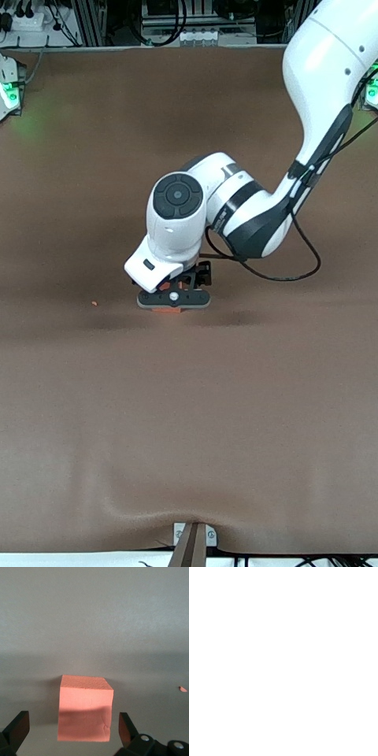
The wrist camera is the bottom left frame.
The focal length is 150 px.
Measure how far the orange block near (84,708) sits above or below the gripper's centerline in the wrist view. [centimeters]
The orange block near (84,708) is 1.5 centimetres up.
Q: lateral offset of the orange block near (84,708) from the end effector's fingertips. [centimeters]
Close to 1.1 centimetres to the right.
